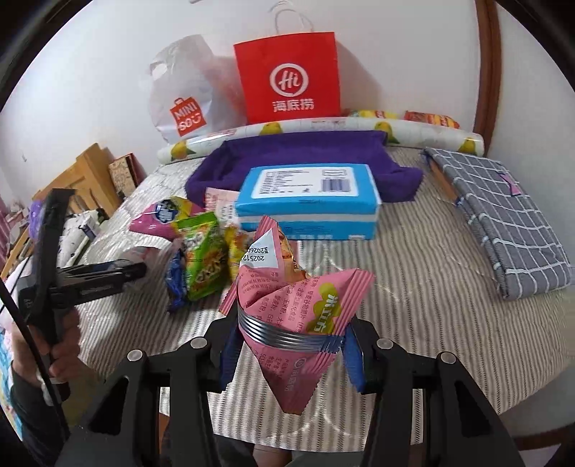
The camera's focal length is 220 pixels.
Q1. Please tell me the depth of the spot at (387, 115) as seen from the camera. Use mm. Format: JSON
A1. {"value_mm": 469}

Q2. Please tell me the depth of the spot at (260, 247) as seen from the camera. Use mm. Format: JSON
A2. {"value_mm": 123}

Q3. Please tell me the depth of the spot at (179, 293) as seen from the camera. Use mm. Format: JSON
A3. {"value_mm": 191}

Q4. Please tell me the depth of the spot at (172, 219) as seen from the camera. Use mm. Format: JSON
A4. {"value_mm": 249}

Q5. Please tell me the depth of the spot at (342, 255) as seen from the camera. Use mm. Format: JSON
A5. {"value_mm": 238}

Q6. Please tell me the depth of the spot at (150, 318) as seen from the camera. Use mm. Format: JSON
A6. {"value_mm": 205}

